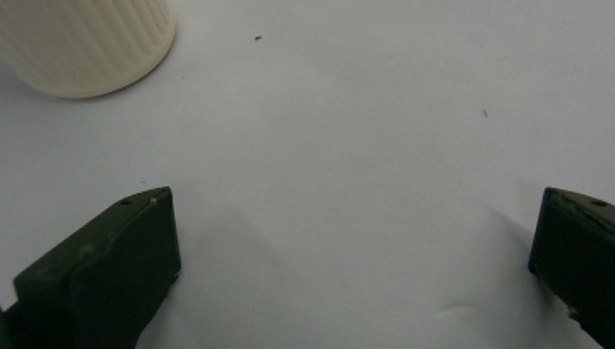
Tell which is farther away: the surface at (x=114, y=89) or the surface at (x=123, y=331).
the surface at (x=114, y=89)

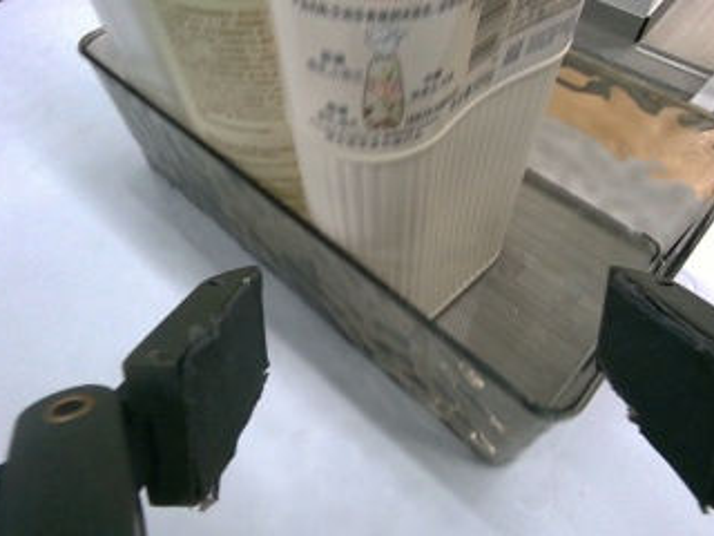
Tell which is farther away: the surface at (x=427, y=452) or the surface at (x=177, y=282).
the surface at (x=177, y=282)

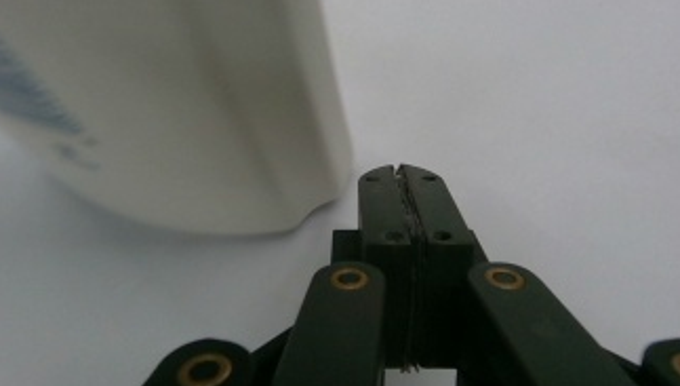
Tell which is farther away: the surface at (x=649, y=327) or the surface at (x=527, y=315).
the surface at (x=649, y=327)

